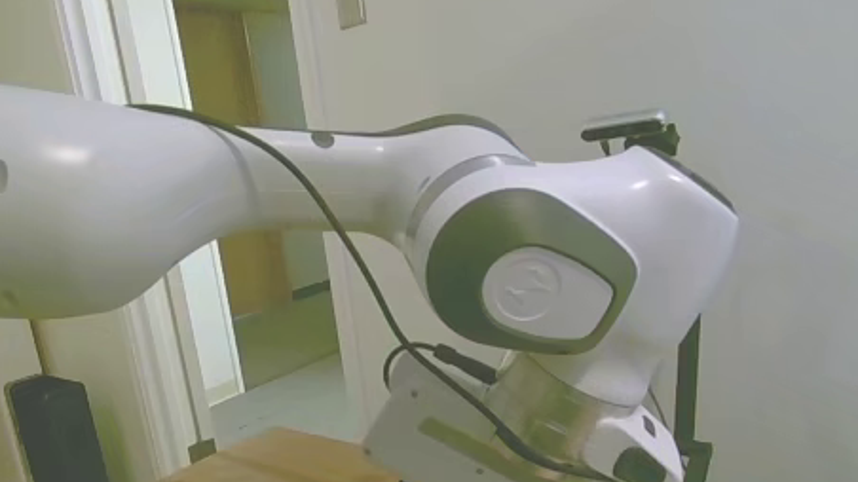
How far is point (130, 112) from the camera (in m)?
0.359
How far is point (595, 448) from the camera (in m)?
0.440
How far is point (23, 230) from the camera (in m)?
0.314
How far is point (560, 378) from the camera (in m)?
0.428
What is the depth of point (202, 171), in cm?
39.1
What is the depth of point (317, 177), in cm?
45.0
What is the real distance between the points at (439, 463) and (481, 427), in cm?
4.0
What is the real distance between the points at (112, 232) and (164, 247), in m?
0.036
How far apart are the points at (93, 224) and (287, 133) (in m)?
0.155
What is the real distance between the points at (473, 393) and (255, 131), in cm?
21.0
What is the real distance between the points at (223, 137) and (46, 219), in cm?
12.8
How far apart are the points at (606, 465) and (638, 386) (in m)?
0.052
